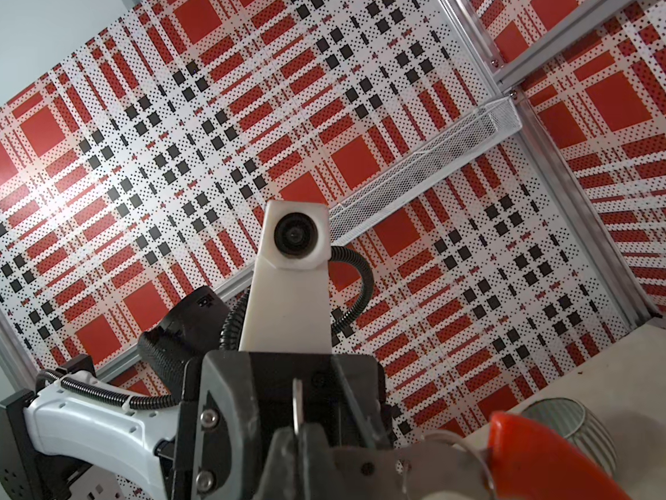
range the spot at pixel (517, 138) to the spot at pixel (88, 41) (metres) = 0.825
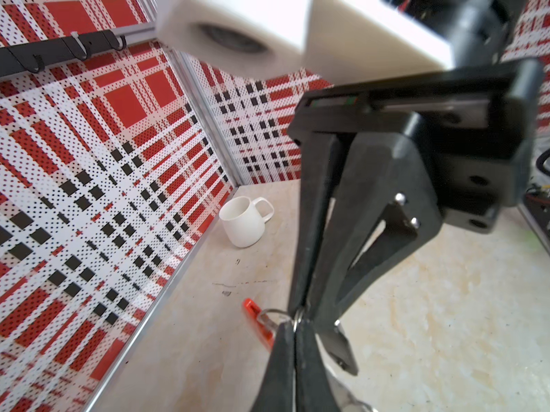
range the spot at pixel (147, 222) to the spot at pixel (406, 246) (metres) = 0.609
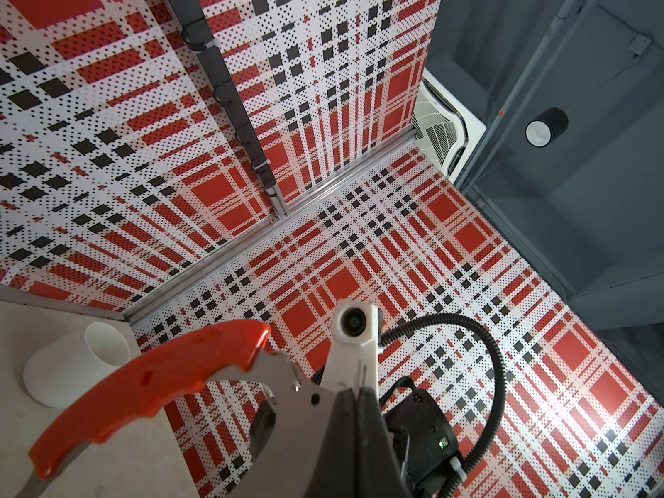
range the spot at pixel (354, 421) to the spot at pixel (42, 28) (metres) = 0.481
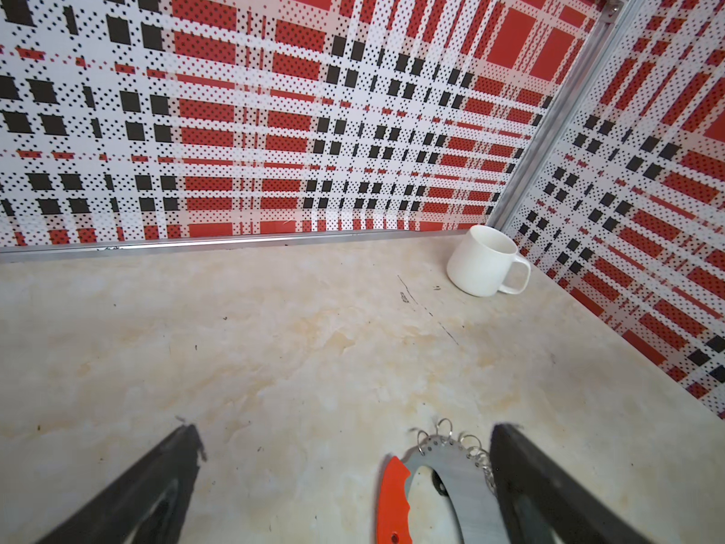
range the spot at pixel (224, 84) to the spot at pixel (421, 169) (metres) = 0.389
